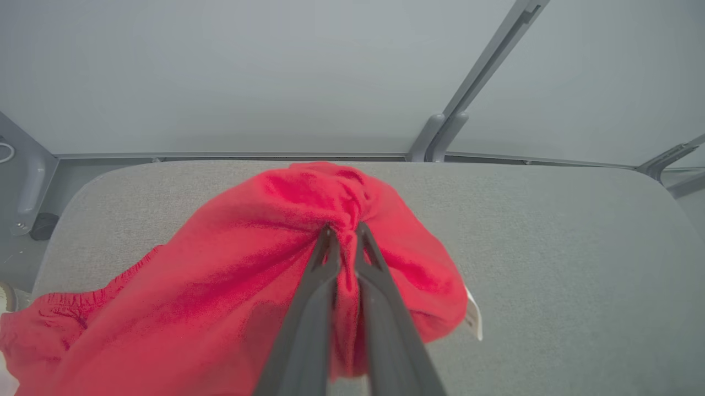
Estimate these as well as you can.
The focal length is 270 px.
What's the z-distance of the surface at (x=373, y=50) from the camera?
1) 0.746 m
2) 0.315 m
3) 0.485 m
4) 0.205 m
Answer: 3
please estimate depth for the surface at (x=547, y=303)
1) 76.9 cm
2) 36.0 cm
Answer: 2
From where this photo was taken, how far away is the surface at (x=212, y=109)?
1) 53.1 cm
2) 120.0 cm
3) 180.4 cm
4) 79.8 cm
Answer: 1
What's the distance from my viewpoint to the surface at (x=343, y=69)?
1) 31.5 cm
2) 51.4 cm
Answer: 2
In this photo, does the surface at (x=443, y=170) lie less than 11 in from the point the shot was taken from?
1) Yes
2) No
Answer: 2
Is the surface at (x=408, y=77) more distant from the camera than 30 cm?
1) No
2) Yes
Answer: 2
